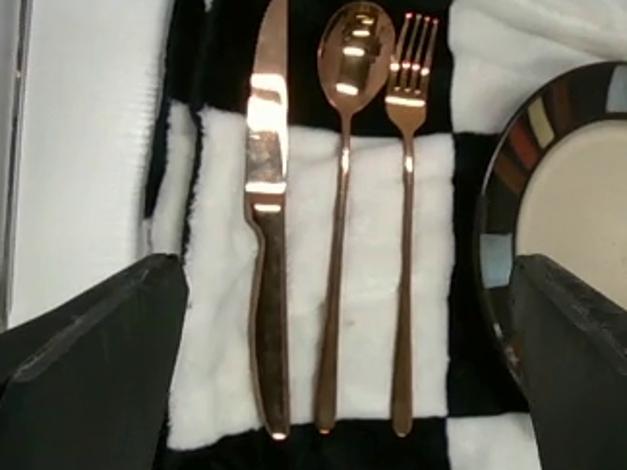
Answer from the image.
### Would the fork seen at x=417, y=41 need to move right or left in this photo to end up aligned with the gripper?
(A) right
(B) left
B

### Someone wants to drag the knife seen at x=266, y=103 to the fork seen at x=417, y=41. Do they drag it right or left in the picture?
(A) right
(B) left
A

### Hey, if someone wanted to slide the round plate seen at x=624, y=176 so it lines up with the gripper, would they push it right or left in the photo?
(A) right
(B) left
B

### With the round plate seen at x=624, y=176 as the fixed target, is the knife seen at x=266, y=103 moved down or up in the image?
(A) up
(B) down
B

